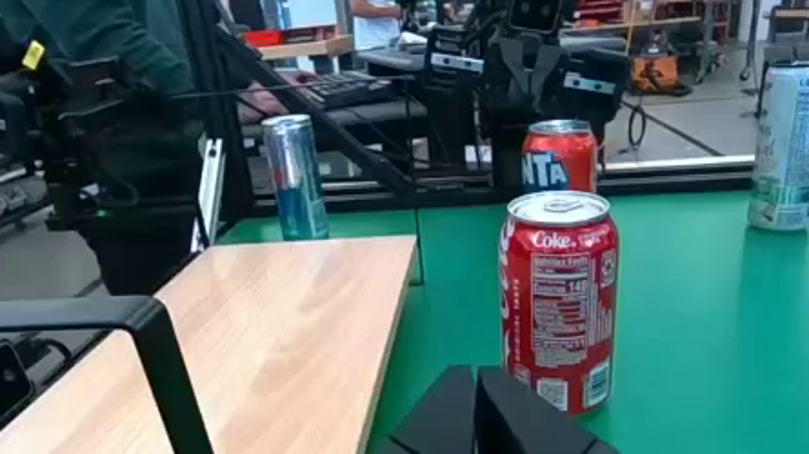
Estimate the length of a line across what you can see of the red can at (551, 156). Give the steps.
Real size ≈ 6.5 cm
Edges: (522, 156), (595, 156)
Size in the image = 595 - 522 = 73 px
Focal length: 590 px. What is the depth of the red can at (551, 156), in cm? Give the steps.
Distance from the camera = focal length · real size / size in the image = 590 · 6.5 / 73 = 52.5 cm
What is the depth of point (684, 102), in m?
3.835
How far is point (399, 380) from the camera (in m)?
0.407
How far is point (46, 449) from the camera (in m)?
0.296
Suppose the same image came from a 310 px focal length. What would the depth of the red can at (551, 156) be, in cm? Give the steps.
Distance from the camera = focal length · real size / size in the image = 310 · 6.5 / 73 = 27.6 cm
